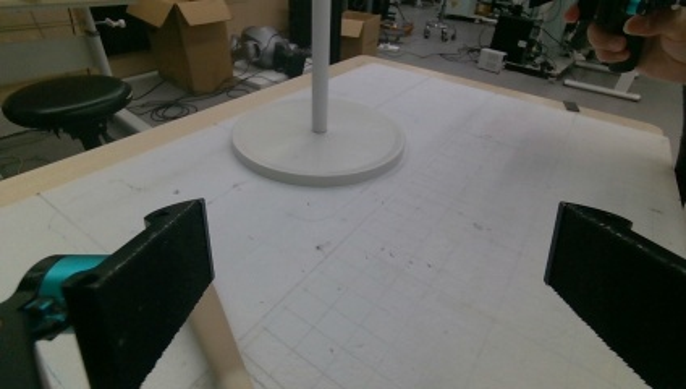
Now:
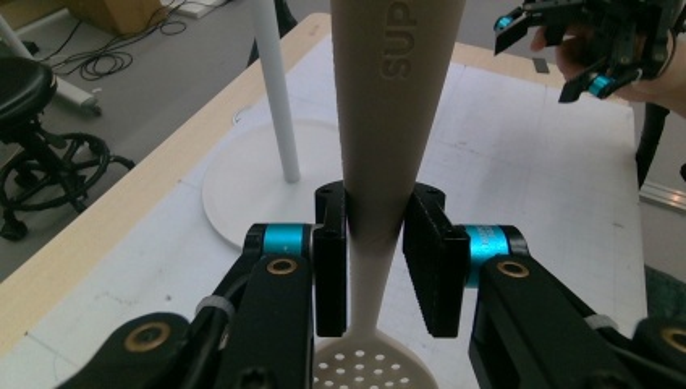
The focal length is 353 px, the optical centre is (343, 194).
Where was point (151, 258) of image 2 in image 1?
[171, 164]
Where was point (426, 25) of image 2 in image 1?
moved
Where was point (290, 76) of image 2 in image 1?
[333, 80]
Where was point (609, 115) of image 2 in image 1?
[642, 138]
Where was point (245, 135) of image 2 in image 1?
[283, 102]
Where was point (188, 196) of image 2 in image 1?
[219, 133]
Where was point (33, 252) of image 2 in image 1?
hidden
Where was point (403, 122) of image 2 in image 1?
moved
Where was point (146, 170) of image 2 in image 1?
[188, 120]
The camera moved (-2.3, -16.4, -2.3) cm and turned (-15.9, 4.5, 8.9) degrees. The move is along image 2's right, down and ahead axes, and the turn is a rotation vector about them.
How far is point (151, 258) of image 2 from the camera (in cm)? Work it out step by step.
Match in image 1: (171, 164)
Lens distortion: small
Without the rotation = (171, 164) rotated by (15.9, -4.5, -8.9) degrees = (113, 90)
Parallax in y = 90 - 258 = -168 px
Pixels from centre = 90 - 194 = -104 px
Depth = (focal length * move down - pixels from centre * move ahead) / parallax = (353 * (-16.4) - (-104) * (-2.3)) / (-168) = (-5789.2 - 239.2) / (-168) = -6028.4 / (-168) = 35.9 cm
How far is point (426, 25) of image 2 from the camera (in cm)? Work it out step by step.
Match in image 1: it moved, so can't triangulate
Depth by eye: about 5.8 cm
